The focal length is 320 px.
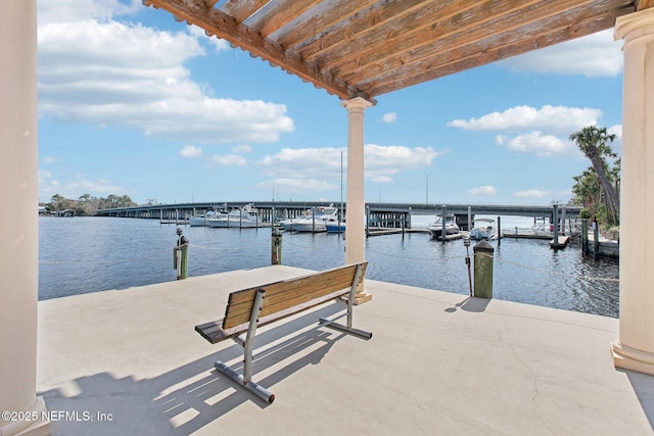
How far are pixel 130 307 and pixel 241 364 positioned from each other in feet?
8.68

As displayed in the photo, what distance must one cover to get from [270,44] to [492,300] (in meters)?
5.04

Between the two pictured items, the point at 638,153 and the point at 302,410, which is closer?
the point at 302,410

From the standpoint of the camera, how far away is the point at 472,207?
6200cm

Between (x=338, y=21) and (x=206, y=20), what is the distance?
1340mm

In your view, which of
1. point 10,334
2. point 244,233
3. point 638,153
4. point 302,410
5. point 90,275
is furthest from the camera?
point 244,233

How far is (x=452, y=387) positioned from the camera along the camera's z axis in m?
2.68

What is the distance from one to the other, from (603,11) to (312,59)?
10.3 ft

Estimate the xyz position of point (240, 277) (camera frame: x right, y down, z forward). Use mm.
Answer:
(-1879, 1290, 6957)

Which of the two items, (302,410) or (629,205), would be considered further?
(629,205)

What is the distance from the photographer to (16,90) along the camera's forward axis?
6.07 feet

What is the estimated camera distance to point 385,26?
3527 mm

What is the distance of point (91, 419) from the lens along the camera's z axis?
2262 mm

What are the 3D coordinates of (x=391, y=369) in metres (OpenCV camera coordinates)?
(0.60, 1.41, 2.97)

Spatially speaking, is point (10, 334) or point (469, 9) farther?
point (469, 9)

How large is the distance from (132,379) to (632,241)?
15.6 feet

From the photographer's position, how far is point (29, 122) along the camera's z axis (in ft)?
6.28

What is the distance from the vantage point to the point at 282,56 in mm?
3965

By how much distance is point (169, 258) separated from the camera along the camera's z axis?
23.4 m

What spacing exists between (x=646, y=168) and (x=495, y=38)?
6.62ft

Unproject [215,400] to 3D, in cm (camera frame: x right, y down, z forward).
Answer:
(-87, 143, 249)

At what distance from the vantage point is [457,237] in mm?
43375

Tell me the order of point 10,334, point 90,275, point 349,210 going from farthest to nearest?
point 90,275 → point 349,210 → point 10,334
